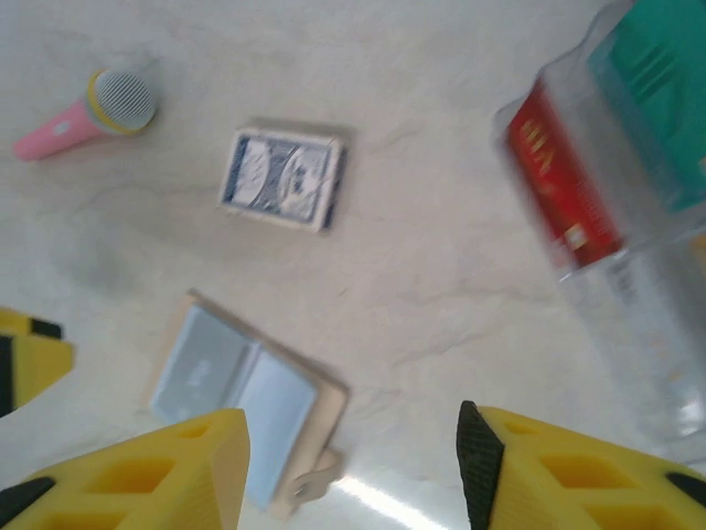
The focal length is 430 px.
Q1. Q: lateral offset of the red credit card at [557, 189] from the end effector's fingertips.
1. 4.2 inches right 2. 4.2 inches left
A1. 1

Q2. Would the red credit card at [557, 189] remain out ahead of the end effector after it moves 3 inches forward?
1. No 2. Yes
A2. 2

Q3. How far above or below the gripper's pointing line is the red credit card at [557, 189] in the wrist camera image?
A3. 0.4 inches up.

